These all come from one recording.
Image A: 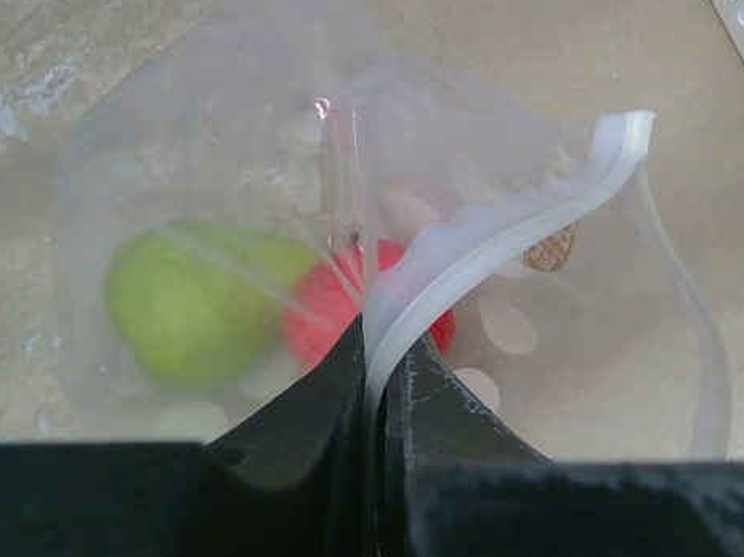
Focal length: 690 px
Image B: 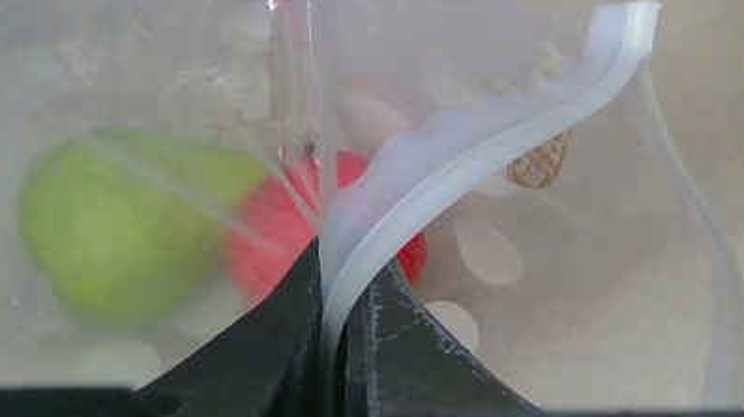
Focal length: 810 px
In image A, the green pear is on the left.
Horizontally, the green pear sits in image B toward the left.
